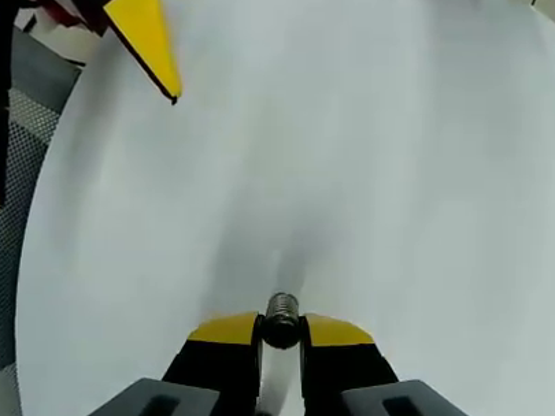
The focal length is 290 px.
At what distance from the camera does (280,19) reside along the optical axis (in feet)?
0.622

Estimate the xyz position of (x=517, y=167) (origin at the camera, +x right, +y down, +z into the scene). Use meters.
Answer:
(0.190, -0.028, 0.170)

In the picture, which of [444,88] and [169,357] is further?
[444,88]

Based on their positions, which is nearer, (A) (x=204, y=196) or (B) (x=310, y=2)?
(A) (x=204, y=196)

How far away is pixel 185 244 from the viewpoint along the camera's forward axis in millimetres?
167

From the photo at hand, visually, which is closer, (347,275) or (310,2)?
(347,275)

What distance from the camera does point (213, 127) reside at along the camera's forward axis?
0.581 feet

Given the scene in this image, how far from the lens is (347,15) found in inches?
7.48

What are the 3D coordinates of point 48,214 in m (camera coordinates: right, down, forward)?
(-0.174, 0.008, 0.171)

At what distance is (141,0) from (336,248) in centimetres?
15.5

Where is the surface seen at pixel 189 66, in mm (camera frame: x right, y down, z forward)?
(-63, -102, 185)

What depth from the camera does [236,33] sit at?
0.618ft

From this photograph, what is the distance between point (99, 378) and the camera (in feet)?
0.501

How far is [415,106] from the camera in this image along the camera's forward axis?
0.178 meters

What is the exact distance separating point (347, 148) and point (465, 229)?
3.85 inches

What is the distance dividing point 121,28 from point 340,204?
0.471ft

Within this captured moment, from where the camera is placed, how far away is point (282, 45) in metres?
0.186

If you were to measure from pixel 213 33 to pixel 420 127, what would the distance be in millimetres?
167

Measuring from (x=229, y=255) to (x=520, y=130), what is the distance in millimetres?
249

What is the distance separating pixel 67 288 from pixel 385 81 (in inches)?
10.66

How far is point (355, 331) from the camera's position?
0.306 ft
